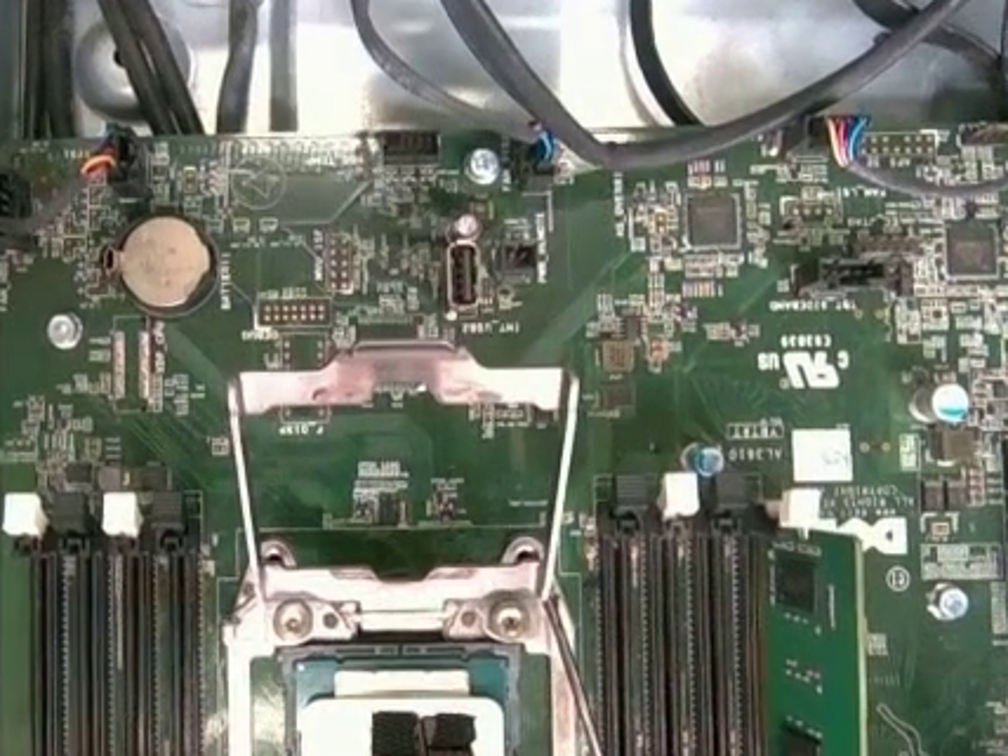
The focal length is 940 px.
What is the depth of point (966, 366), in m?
0.21
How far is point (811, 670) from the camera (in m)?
0.18
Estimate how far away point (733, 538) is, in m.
0.20
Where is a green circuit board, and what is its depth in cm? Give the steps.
Location: (761, 309)
Endpoints: (44, 514), (1005, 519)
Size in the image = √((1005 − 44)² + (519 − 514)²) = 961 px
True size ≈ 20.8 cm
Distance = focal length × true size ÷ size in the image = 940 × 20.8 ÷ 961 = 20.3 cm
